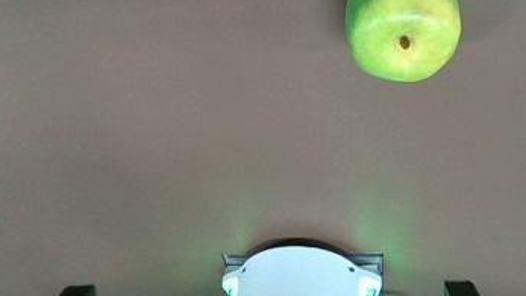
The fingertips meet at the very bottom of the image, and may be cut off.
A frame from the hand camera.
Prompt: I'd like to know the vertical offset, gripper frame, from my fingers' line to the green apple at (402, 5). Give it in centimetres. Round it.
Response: 8 cm up.

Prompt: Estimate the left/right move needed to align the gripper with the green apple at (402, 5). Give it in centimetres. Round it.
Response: Estimate: 7 cm to the right.

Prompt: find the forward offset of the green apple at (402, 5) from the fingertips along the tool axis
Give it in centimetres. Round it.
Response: Close to 23 cm.

